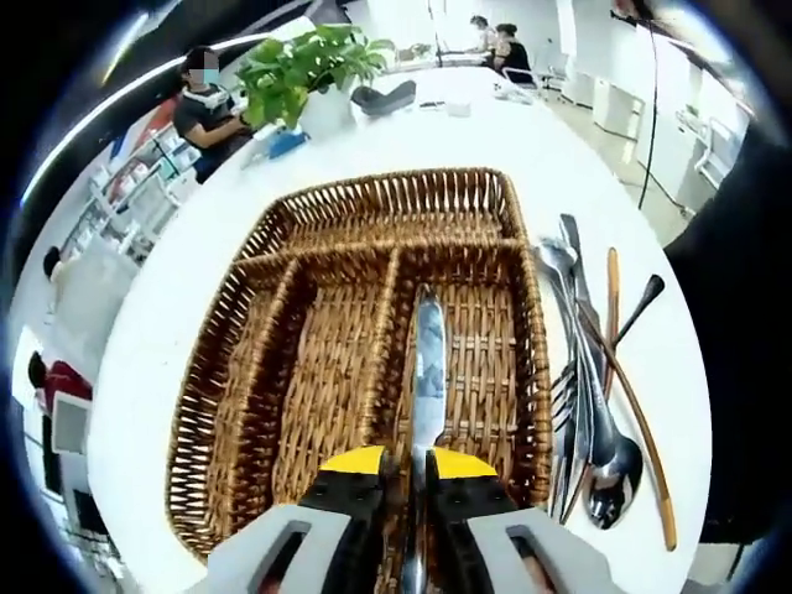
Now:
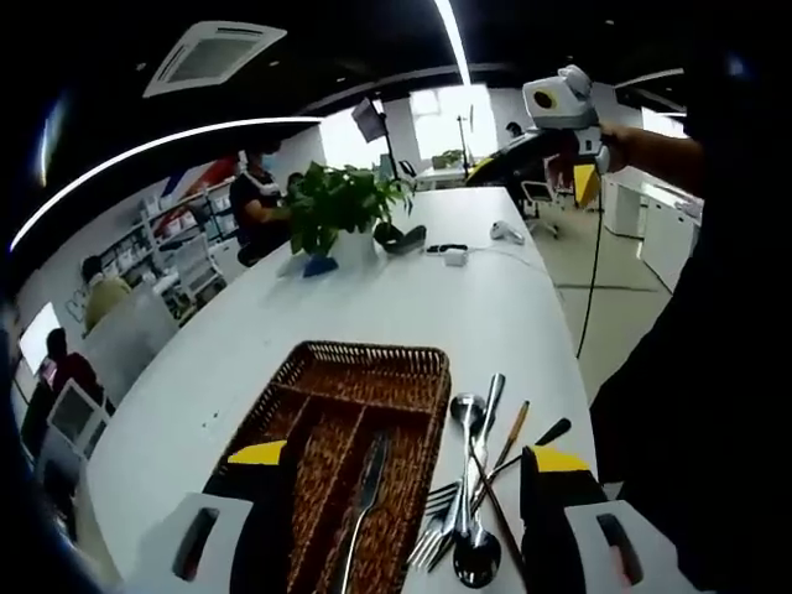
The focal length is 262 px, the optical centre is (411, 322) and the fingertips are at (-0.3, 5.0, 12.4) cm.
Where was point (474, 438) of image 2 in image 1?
[571, 287]
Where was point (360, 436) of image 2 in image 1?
[395, 305]
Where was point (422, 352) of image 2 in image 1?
[464, 174]
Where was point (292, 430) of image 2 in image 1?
[273, 319]
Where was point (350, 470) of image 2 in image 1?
[390, 371]
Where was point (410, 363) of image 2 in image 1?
[447, 192]
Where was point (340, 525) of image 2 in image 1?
[391, 481]
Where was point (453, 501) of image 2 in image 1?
[577, 397]
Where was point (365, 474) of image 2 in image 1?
[416, 374]
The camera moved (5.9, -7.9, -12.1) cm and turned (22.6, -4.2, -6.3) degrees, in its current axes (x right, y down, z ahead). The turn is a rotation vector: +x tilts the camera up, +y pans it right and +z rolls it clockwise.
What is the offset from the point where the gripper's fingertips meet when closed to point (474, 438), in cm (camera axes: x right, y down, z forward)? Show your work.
Match in image 1: (571, 287)
Lens distortion: too large to triangulate
Depth: about 28.1 cm
Right of the camera: about 7.4 cm
Down from the camera: about 13.6 cm
Offset = (right, down, depth) - fingertips = (7.4, 13.6, 28.1) - (-0.3, 5.0, 12.4) = (7.7, 8.6, 15.7) cm
Between the fingers? no
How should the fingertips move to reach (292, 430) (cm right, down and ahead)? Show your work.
Match in image 1: (273, 319)
Lens distortion: too large to triangulate
Depth: about 28.1 cm
Right of the camera: about -14.7 cm
Down from the camera: about 13.3 cm
Offset = (right, down, depth) - fingertips = (-14.7, 13.3, 28.1) - (-0.3, 5.0, 12.4) = (-14.4, 8.3, 15.7) cm
Between the fingers? no
